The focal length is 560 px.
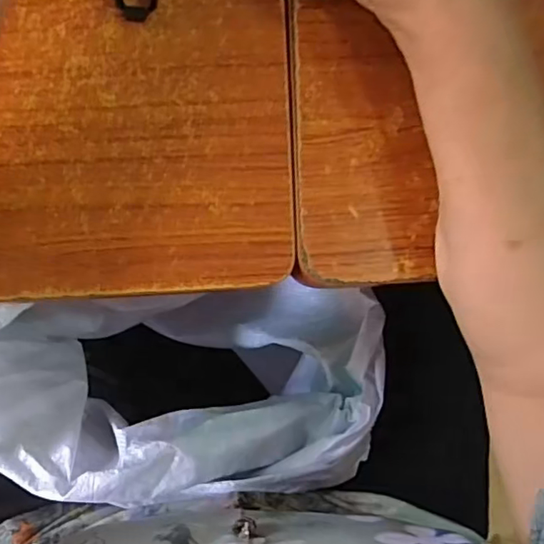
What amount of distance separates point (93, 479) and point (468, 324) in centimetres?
25.5

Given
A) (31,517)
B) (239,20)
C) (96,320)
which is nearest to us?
(239,20)

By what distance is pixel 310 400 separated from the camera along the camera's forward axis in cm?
41.1

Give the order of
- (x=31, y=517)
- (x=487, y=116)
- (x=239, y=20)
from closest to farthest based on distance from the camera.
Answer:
(x=487, y=116) → (x=239, y=20) → (x=31, y=517)

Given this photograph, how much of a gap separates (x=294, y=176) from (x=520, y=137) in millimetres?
107

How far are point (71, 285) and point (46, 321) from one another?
0.769 ft

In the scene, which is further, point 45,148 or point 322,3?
point 322,3

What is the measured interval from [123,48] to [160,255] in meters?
0.11

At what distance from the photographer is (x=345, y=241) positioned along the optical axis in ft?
1.09

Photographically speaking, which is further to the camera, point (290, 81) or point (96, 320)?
point (96, 320)

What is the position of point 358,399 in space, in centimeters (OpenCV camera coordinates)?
(5.9, 9.2, 40.4)

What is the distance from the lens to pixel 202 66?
12.69 inches

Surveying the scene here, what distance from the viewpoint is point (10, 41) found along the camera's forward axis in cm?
29.9

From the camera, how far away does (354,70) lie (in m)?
0.34

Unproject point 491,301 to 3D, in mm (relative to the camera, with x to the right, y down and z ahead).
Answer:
(111, 18, 317)

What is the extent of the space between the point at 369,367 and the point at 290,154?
0.17 m

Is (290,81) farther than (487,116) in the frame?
Yes

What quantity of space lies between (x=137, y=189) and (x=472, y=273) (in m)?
0.18

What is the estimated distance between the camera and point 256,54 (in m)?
0.33

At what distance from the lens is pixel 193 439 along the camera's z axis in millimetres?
382

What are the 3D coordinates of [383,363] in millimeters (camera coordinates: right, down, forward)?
(78, 69, 422)

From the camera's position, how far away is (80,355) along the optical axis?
0.51 meters

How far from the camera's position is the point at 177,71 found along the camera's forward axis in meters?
0.32
